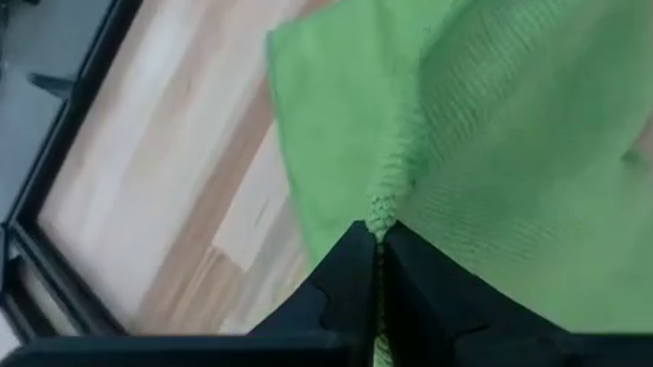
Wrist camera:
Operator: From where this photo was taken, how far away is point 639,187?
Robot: approximately 225 mm
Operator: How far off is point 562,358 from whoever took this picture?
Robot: approximately 36 mm
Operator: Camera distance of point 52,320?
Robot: approximately 431 mm
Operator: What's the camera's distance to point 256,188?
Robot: approximately 351 mm
